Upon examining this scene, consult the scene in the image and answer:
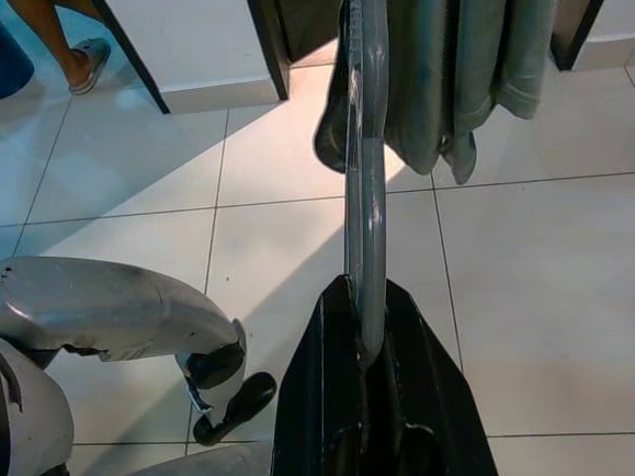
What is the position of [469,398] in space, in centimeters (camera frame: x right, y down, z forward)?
(2.4, 2.5, 7.0)

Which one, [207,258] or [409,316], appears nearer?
[409,316]

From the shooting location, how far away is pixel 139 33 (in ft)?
3.364

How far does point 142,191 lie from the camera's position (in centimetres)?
112.8

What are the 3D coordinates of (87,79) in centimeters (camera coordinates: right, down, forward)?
(-70.1, -48.1, 134.0)

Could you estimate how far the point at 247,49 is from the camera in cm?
104.9

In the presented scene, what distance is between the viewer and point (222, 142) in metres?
1.153

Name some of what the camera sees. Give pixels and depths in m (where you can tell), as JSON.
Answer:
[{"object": "grey bar", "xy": [365, 192], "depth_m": 0.072}, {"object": "sandal", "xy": [94, 53], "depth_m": 1.378}, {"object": "cloth", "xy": [453, 60]}]

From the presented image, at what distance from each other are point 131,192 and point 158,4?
44.7 centimetres

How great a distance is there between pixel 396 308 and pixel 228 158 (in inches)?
42.92

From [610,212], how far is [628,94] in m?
0.325

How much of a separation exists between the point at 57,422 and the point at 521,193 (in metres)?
0.918

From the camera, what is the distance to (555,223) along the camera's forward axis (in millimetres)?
913

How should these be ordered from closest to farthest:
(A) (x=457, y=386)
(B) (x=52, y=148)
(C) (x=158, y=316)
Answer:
(A) (x=457, y=386), (C) (x=158, y=316), (B) (x=52, y=148)

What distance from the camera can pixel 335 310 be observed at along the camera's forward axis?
0.080 m

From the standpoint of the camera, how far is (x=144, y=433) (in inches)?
34.06

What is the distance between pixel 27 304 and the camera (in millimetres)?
348

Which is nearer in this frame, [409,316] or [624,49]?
[409,316]
